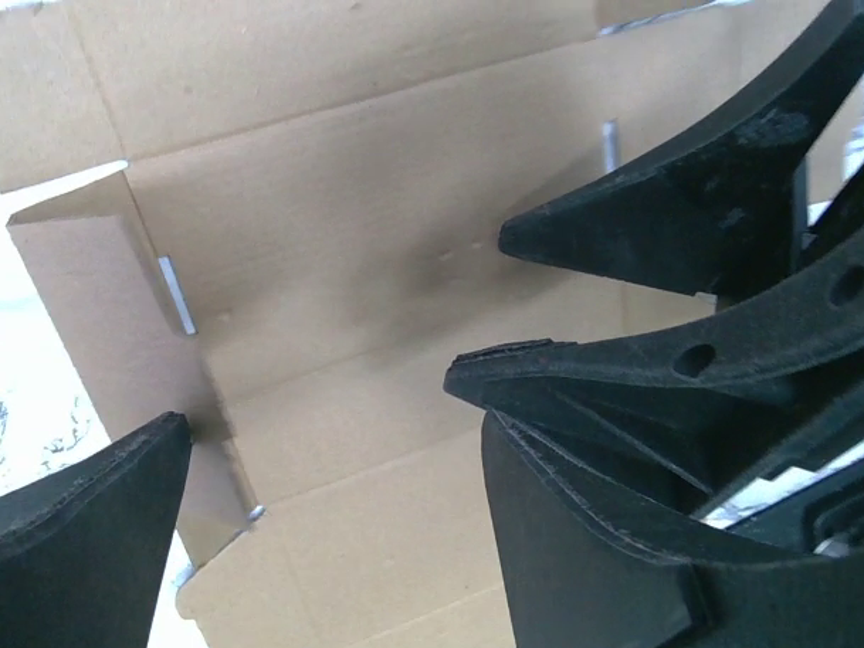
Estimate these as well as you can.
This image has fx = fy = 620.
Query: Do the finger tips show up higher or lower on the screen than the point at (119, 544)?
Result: higher
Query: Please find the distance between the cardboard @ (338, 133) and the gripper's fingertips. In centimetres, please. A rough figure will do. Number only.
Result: 11
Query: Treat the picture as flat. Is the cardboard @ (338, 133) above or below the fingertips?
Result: above
